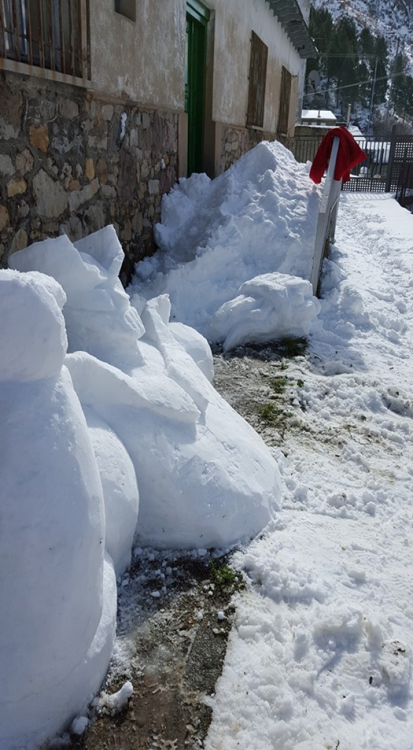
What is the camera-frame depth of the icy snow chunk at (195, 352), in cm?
330.5
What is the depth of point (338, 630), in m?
1.96
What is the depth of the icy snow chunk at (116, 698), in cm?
166.6
